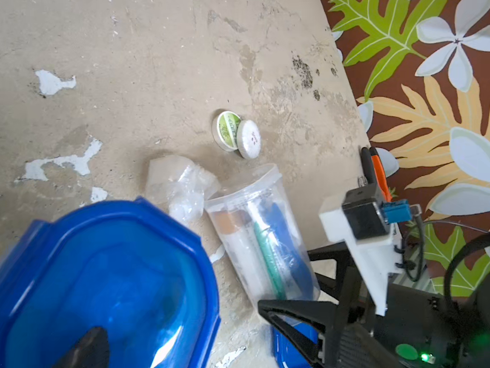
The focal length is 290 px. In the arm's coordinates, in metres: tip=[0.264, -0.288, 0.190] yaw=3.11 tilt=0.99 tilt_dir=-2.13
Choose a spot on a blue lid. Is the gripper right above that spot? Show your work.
Blue lid: pixel (110, 267)
Where the gripper would land: (186, 332)
Gap right in the picture ≈ -0.033 m
Gap up in the picture ≈ 0.022 m
Picture right, in the arm's axes = (cos(yaw), sin(yaw)) = (cos(3.11), sin(3.11)) = (-1.000, 0.032)
Picture up, in the arm's axes = (-sin(yaw), cos(yaw)) = (-0.032, -1.000)
Move = gap right × picture right + gap up × picture up = -0.033 × (-1.000, 0.032) + 0.022 × (-0.032, -1.000) = (0.032, -0.023) m
Goal = tip + move = (0.264, -0.288) + (0.032, -0.023) = (0.296, -0.311) m
Distance to move = √(0.032² + (-0.023)²) = 0.039 m
Lined up (within 0.02 m)? 0.039 ≥ 0.02, so no
